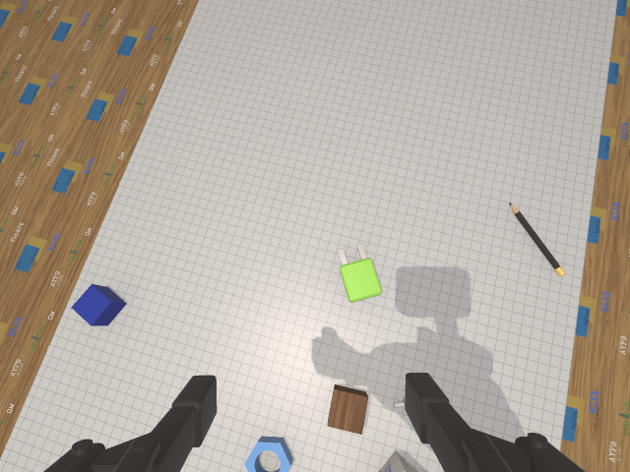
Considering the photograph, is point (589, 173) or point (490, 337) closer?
point (490, 337)

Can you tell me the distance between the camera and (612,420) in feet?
3.723

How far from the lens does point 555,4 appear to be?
479mm

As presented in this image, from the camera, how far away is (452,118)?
44.9 cm

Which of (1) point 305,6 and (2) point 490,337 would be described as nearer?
(2) point 490,337

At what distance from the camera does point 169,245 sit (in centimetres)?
43.2

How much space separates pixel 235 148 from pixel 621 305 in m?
1.374

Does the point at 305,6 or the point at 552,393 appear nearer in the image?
the point at 552,393

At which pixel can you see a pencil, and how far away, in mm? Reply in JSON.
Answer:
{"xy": [538, 242], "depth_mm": 400}

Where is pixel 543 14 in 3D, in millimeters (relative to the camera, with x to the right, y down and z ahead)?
(293, -284, 477)

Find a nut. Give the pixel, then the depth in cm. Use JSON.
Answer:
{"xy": [273, 445], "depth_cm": 35.5}

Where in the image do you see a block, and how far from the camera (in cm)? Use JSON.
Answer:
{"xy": [347, 409], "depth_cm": 34.7}

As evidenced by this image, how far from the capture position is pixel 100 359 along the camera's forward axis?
1.329 feet

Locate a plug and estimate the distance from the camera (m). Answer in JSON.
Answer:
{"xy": [359, 276], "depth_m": 0.396}

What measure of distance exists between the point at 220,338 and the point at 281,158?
219mm

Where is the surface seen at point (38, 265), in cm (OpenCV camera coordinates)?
(-101.9, 10.7, 137.3)

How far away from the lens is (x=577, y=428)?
1.136m

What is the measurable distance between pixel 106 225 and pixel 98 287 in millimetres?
81

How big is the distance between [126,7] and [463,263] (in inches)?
74.64

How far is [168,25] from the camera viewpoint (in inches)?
63.13

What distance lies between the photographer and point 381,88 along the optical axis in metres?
0.465
